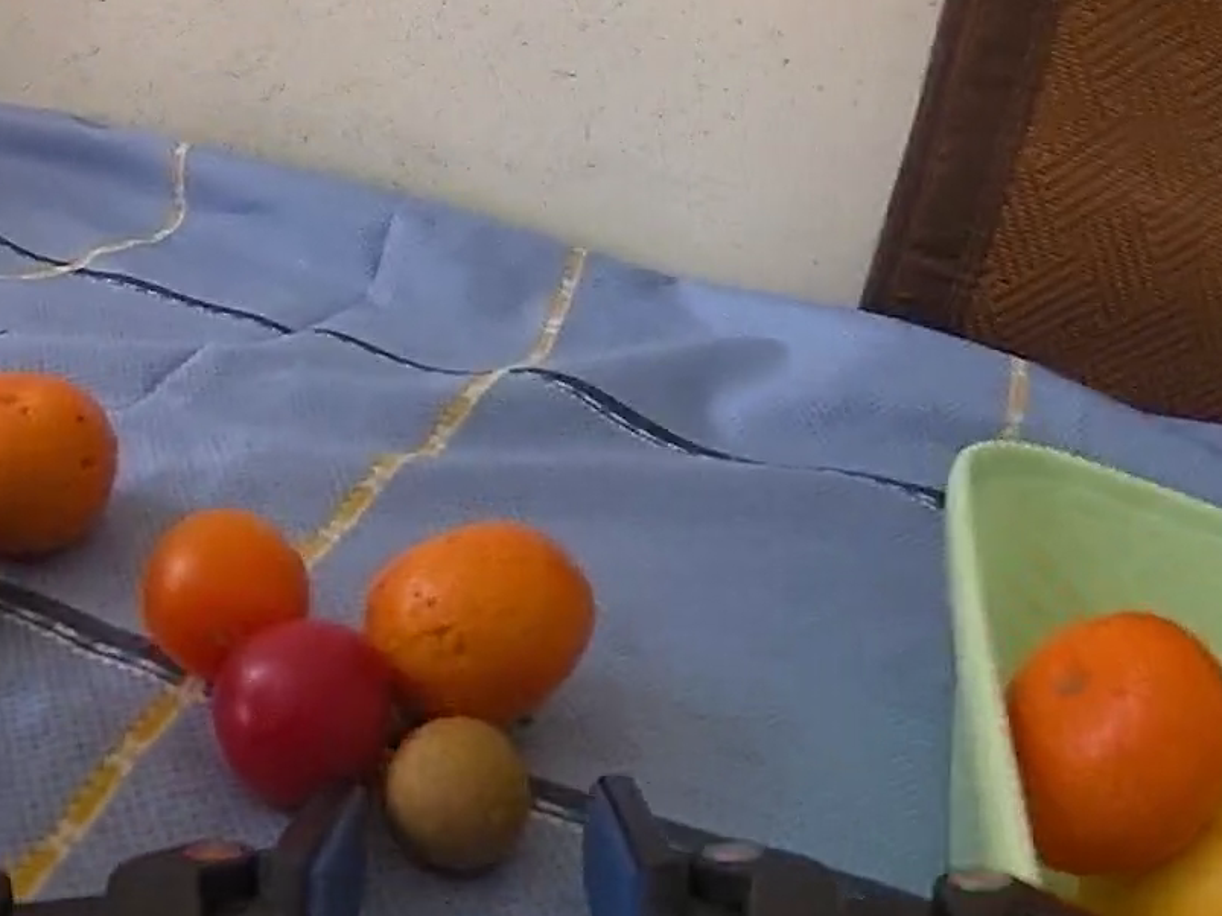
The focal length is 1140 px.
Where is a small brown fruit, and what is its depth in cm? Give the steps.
Position in the image: (457, 796)
Edge pixels: (457, 715), (457, 875)
Size in the image = 875 - 715 = 160 px
Real size ~ 2.4 cm
Distance from the camera = focal length * real size / size in the image = 1140 * 2.4 / 160 = 17.1 cm
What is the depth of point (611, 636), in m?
0.23
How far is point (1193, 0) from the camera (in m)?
0.27
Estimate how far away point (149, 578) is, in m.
0.18
